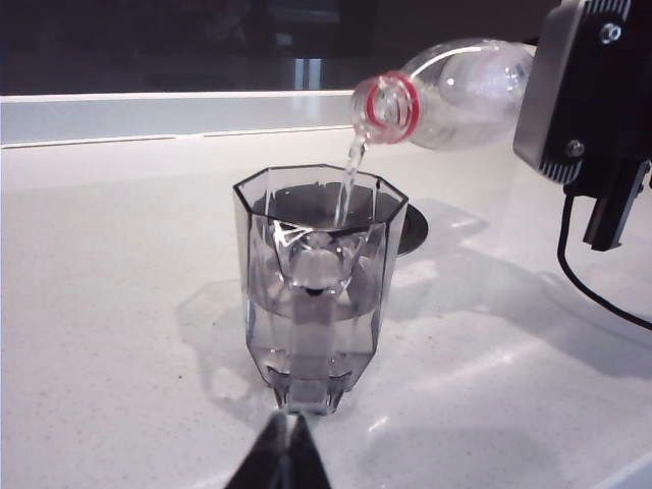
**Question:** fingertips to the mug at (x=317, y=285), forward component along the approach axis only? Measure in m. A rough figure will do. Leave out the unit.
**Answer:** 0.09

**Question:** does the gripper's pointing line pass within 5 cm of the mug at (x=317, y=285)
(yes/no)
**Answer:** Yes.

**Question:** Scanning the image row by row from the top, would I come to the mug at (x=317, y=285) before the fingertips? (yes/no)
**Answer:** Yes.

